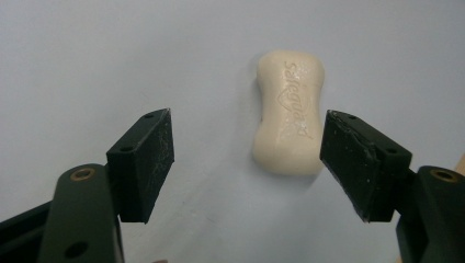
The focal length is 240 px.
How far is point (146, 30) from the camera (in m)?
0.207
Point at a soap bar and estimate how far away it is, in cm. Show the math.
Location: (290, 71)
Edges: (287, 174), (289, 51)
Apparent size = √((289 − 287)² + (174 − 51)²) = 123 px
Real size ≈ 8.8 cm
Distance from the camera = focal length × real size / apparent size = 240 × 8.8 / 123 = 17.2 cm
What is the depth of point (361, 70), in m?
0.208
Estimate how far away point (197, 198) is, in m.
0.165
